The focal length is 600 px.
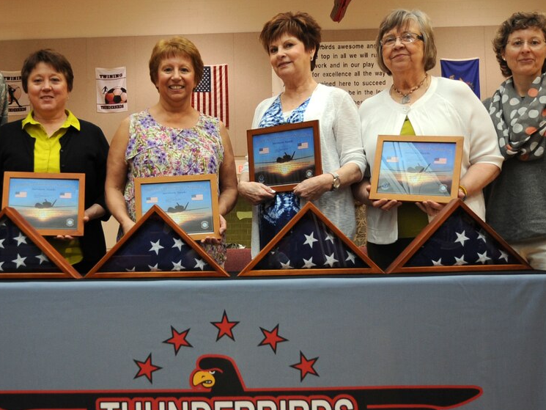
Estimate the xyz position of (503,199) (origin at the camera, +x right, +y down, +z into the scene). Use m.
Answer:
(0.89, -0.02, 2.39)

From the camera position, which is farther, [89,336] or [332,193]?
[332,193]

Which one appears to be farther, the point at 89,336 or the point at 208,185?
the point at 208,185

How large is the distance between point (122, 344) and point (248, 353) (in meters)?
0.33

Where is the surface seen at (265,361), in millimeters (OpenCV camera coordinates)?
(-20, 405, 1540)

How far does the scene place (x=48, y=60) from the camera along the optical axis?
7.39 feet

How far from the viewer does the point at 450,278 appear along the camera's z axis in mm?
1596

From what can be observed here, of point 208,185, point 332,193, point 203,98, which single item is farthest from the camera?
point 203,98

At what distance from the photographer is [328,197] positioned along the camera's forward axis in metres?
2.23

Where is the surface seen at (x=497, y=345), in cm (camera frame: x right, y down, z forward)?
(58, 36, 158)

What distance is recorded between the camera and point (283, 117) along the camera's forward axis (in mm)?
2315

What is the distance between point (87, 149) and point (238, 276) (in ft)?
3.23

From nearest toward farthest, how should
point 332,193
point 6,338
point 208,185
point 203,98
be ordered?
point 6,338, point 208,185, point 332,193, point 203,98

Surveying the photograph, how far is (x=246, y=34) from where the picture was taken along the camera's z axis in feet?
31.1

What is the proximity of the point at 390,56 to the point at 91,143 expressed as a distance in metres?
1.20

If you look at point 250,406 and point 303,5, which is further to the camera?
point 303,5

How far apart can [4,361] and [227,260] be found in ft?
7.33

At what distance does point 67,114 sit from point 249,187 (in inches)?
33.1

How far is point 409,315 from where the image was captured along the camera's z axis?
62.1 inches

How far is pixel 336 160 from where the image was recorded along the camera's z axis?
89.6 inches

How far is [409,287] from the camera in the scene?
158cm

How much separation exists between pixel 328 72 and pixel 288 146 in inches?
302

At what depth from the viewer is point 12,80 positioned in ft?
30.2
